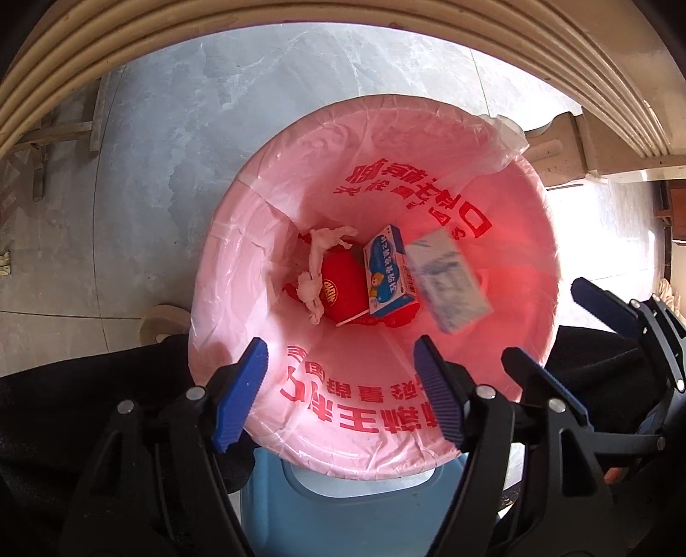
What distance separates the spot at pixel (488, 361) from the camera in cm?
=> 20.9cm.
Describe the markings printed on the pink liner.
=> It has bold red Chinese characters printed around its inner sides.
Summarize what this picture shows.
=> Black gripper jaws with blue pads are over a bin lined with a pink plastic bag, which holds small boxes, crumpled tissue and a red item.
I want to know how far the small blue-and-white box at (390, 279) is from the trash bin at (223, 240). In cm, please.
=> 20.6cm.
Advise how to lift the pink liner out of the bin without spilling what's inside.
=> Gather the rim and lift slowly.
camera to the trash bin at (223, 240) distance pls
In cm, please.
=> 11.6cm.
Tell me the distance between the camera and the point at (343, 291). In cm, please.
=> 33.6cm.
